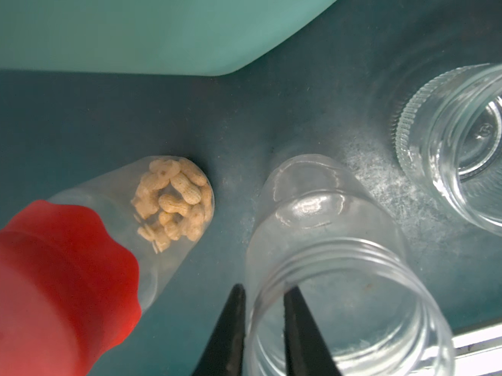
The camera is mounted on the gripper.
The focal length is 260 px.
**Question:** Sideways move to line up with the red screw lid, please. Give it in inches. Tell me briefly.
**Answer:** About 3 inches to the left, I think.

